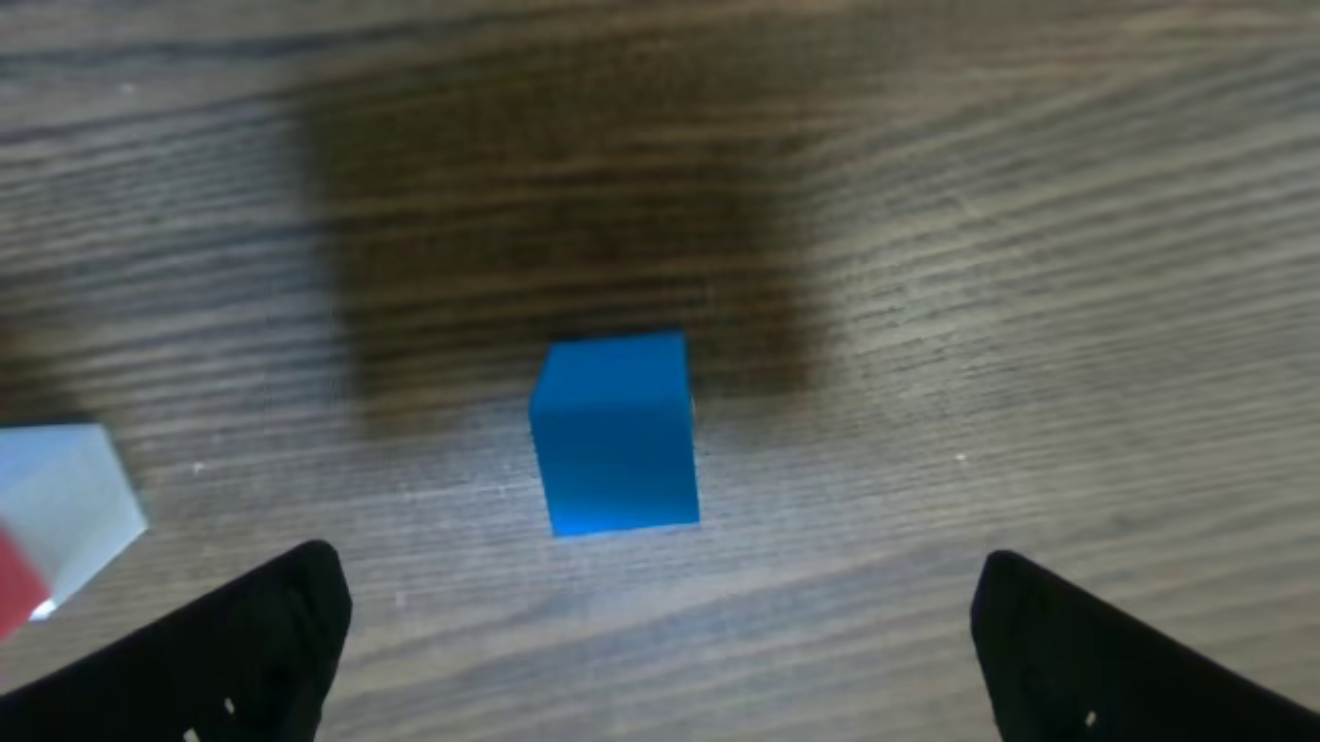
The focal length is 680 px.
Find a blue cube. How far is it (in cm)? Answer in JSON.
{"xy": [615, 437], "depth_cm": 10.8}
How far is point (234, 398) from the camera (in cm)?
13.4
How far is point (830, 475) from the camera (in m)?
0.14
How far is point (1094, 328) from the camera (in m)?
0.13
